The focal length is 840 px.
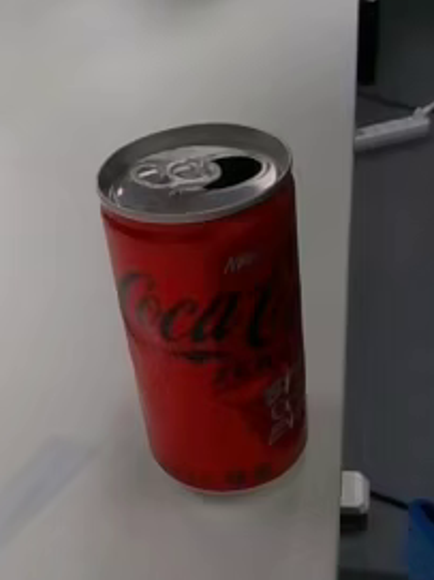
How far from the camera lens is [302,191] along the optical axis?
41.8cm

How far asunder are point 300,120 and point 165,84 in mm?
114

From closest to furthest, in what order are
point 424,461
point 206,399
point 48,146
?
point 206,399 → point 48,146 → point 424,461

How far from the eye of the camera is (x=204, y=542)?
0.829ft

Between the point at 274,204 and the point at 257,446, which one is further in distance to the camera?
the point at 257,446

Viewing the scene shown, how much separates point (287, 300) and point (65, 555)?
103 mm

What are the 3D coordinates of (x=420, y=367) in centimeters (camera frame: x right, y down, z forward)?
(36.4, 14.0, 159.5)

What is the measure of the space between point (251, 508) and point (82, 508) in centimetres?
5.4

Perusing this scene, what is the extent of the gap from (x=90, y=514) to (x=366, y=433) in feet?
4.130

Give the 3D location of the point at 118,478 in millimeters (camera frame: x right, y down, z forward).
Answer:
(-33, 62, 276)

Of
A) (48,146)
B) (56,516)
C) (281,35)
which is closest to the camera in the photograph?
(56,516)

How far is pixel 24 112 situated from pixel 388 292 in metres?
1.341

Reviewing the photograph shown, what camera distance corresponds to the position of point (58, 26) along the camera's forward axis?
0.684 m

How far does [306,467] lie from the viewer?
0.274m

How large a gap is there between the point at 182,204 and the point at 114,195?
0.020m

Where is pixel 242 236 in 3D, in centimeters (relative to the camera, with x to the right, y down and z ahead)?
(0.6, -1.3, 21.3)

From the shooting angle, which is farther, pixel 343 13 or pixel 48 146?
pixel 343 13

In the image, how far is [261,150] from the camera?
0.766ft

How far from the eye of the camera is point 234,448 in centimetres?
25.1

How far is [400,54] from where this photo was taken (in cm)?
280.1

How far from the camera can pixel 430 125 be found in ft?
7.782

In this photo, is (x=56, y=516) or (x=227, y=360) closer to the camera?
(x=227, y=360)

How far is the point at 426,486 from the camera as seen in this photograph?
1365 millimetres
